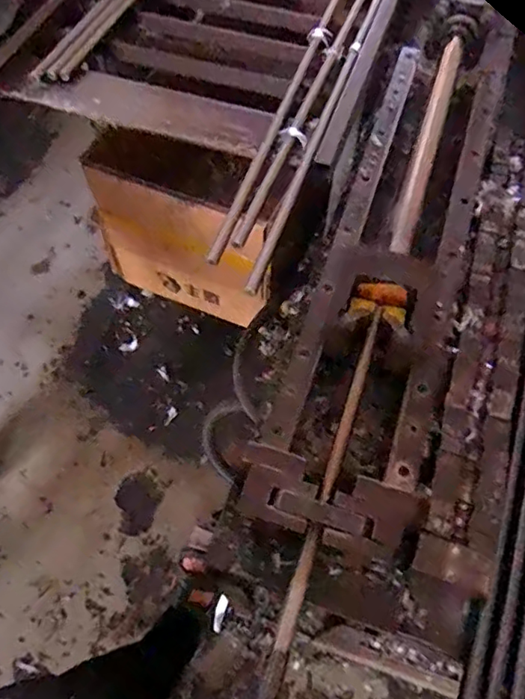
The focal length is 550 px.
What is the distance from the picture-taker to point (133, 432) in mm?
1586

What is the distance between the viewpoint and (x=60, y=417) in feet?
5.33

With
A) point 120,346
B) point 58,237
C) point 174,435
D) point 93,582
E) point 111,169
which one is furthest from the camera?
point 58,237

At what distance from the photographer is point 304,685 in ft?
4.19

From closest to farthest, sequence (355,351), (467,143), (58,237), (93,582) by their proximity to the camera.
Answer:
(355,351) < (467,143) < (93,582) < (58,237)

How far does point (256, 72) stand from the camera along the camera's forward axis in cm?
115.6

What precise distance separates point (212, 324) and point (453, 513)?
4.104 feet

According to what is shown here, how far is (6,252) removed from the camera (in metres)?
1.94

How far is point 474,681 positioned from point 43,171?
208.9 centimetres

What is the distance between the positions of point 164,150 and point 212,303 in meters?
0.41

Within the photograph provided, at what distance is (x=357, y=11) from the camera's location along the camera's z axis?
1.07 metres

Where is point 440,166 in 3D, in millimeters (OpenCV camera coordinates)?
(284, -292, 882)

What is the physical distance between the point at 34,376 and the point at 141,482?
0.49 metres

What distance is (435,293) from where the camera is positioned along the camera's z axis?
75.8 centimetres

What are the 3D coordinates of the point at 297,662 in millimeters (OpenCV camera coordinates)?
(81, 731, 1291)

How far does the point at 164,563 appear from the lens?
55.28 inches

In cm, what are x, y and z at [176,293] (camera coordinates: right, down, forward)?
(-24.0, -15.7, 153.9)

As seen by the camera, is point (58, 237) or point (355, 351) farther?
point (58, 237)

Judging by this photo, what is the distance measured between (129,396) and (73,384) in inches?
7.01

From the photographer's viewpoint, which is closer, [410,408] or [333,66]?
[410,408]

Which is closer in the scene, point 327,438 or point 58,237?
point 327,438

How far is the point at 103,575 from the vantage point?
1.41 meters

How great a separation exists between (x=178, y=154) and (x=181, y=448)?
0.78m
